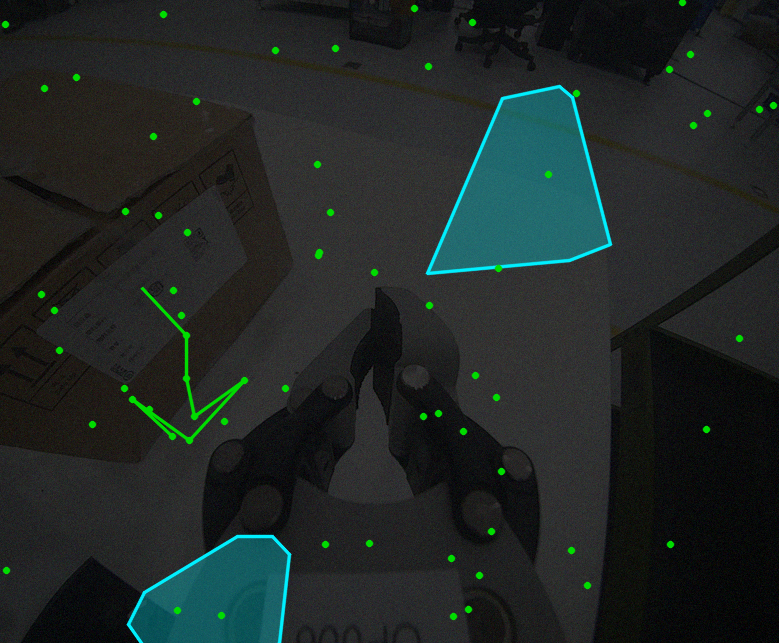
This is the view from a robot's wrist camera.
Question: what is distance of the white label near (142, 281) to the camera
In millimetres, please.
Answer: About 175 millimetres.

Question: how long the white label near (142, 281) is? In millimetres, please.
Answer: About 127 millimetres.

